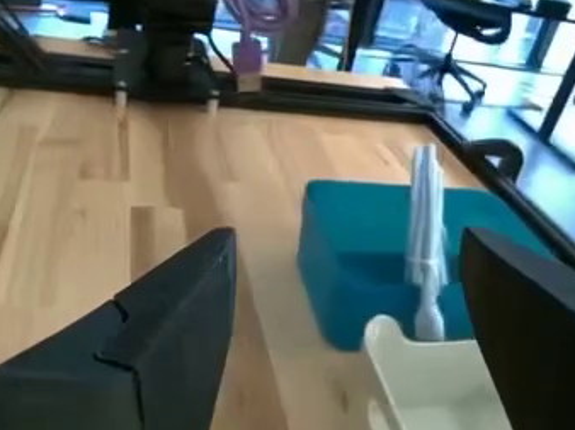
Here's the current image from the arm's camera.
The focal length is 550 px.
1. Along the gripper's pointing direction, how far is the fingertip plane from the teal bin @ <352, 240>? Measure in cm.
Roughly 32.9 centimetres.
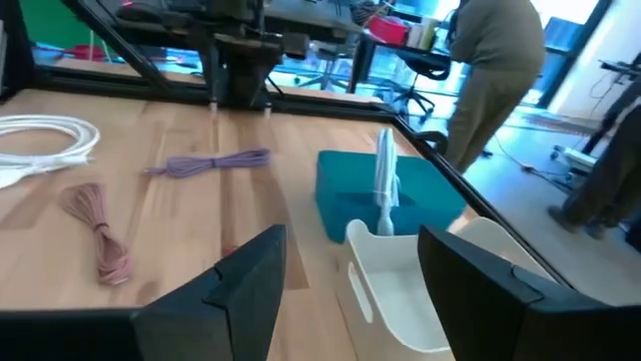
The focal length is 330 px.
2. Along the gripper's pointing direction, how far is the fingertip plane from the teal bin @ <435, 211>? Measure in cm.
Roughly 27.1 centimetres.
